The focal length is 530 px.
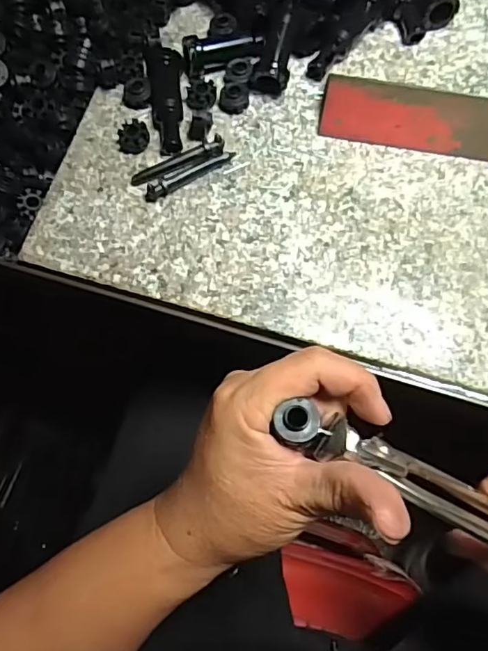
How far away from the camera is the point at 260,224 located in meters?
0.322

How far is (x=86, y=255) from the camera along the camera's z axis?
12.34 inches

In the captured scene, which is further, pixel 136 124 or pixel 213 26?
pixel 213 26

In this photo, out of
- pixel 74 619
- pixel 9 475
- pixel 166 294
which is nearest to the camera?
pixel 74 619

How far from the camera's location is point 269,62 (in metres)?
0.338

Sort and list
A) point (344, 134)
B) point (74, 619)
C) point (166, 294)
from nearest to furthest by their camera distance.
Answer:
point (74, 619) → point (166, 294) → point (344, 134)

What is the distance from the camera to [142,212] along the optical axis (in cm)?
32.4

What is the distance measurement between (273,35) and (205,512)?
0.954 ft

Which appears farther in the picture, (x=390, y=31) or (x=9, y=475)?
(x=9, y=475)

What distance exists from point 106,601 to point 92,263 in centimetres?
18.0

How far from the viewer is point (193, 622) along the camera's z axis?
367 millimetres

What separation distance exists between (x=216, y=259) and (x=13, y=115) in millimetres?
167

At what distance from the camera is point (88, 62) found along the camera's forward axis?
0.343 metres

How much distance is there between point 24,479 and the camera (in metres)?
1.025

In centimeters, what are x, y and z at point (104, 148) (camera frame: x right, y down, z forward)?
(-9.0, -11.5, 33.8)

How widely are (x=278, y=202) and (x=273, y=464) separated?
0.174 m

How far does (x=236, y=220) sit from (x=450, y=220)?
0.128 meters

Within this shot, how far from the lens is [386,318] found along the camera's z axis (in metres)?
0.305

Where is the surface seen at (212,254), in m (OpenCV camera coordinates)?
(-0.019, -0.042, 0.315)

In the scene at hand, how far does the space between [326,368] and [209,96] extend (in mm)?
213

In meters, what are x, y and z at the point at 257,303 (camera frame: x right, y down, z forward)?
(0.008, -0.013, 0.306)

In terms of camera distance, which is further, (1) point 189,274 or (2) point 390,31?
(2) point 390,31

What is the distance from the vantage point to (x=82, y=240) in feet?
1.038
